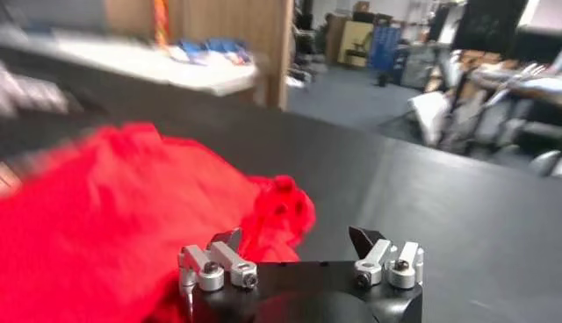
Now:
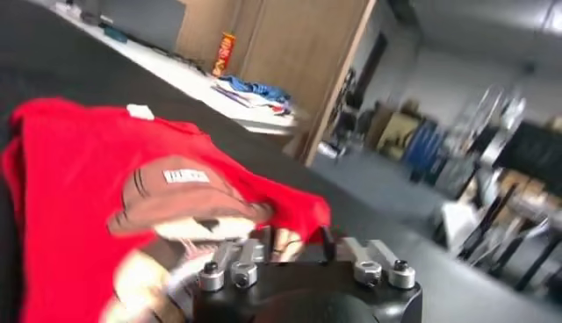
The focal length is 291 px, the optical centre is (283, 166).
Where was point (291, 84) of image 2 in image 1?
[240, 29]
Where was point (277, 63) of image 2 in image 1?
[220, 11]
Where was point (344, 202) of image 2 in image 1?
[315, 126]
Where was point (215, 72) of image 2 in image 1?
[158, 36]
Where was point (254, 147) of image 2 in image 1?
[227, 103]
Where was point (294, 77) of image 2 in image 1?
[241, 21]
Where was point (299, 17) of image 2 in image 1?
out of view
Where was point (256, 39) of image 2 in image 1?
out of view
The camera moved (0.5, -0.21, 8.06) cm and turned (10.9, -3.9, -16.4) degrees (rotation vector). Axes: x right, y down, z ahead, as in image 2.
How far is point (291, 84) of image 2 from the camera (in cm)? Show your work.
Same point in image 1: (240, 29)
Lens distortion: small
Without the rotation = (240, 29) rotated by (-10.9, 3.9, 16.4) degrees = (292, 88)
Parallax in y = 88 - 84 = 4 px, too small to triangulate
Depth: about 145.9 cm
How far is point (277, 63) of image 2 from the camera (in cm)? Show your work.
Same point in image 1: (220, 11)
Lens distortion: small
Without the rotation = (220, 11) rotated by (-10.9, 3.9, 16.4) degrees = (279, 69)
Parallax in y = 69 - 63 = 6 px, too small to triangulate
Depth: about 145.9 cm
